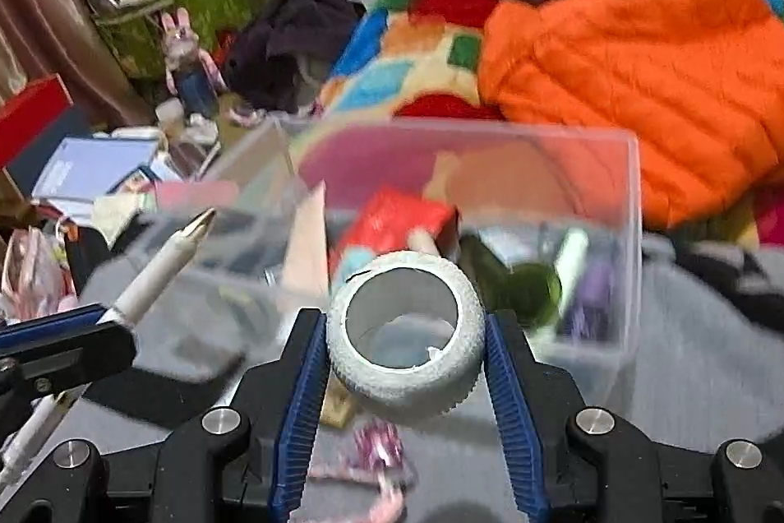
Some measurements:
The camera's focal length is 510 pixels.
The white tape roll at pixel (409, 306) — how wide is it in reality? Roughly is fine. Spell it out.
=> three centimetres
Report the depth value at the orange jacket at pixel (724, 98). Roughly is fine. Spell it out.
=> forty-three centimetres
